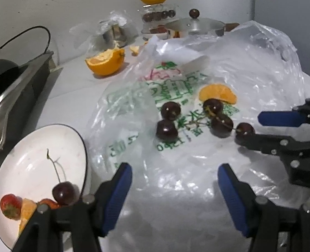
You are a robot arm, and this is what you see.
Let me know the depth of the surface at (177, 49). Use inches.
8 in
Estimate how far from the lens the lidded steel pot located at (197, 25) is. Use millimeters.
360 mm
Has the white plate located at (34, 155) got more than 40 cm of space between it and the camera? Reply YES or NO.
NO
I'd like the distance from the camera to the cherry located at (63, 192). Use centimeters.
14 cm
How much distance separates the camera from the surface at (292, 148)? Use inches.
4 in
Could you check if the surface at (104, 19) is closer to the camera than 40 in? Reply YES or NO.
YES
